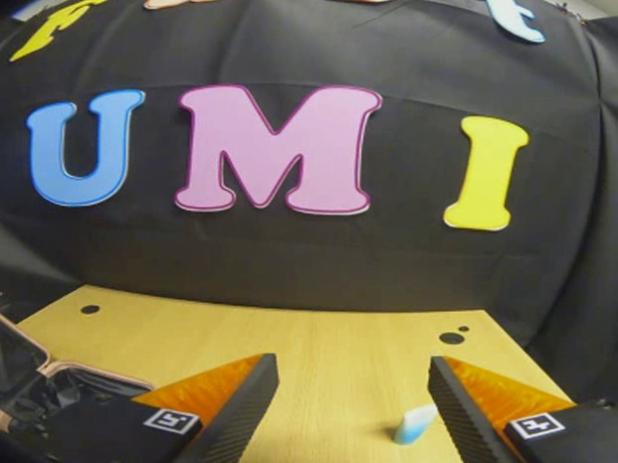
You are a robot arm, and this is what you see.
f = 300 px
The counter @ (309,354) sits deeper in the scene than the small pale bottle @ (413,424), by 26.0 centimetres.
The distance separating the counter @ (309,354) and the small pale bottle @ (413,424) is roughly 28.6 centimetres.
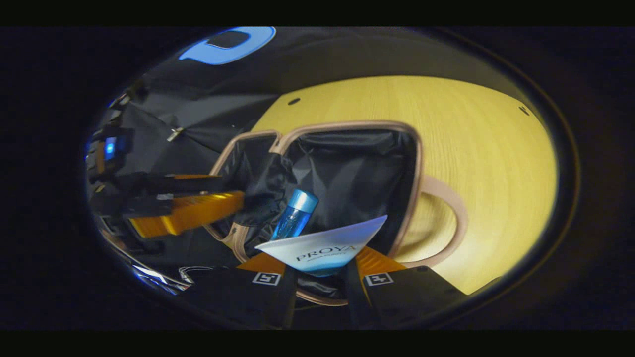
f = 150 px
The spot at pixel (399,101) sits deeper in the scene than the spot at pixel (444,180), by 7.5 centimetres.
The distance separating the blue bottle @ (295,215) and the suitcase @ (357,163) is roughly 14.1 centimetres.
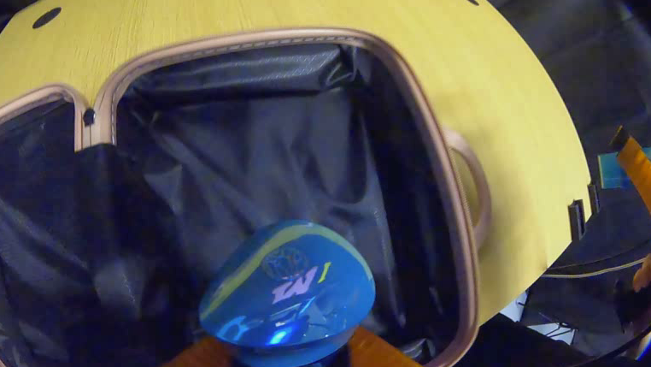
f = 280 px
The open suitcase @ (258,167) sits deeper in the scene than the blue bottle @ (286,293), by 15.3 centimetres.
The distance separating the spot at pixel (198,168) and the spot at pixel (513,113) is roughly 47.3 centimetres.
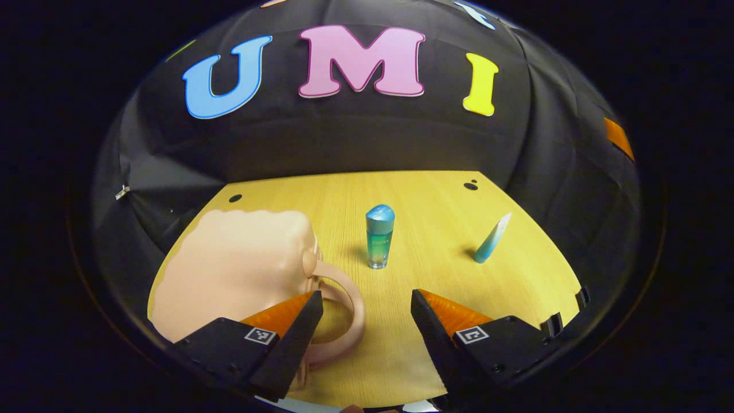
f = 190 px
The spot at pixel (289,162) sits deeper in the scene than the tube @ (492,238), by 28.5 centimetres.
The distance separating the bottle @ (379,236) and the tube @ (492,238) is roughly 20.2 centimetres.
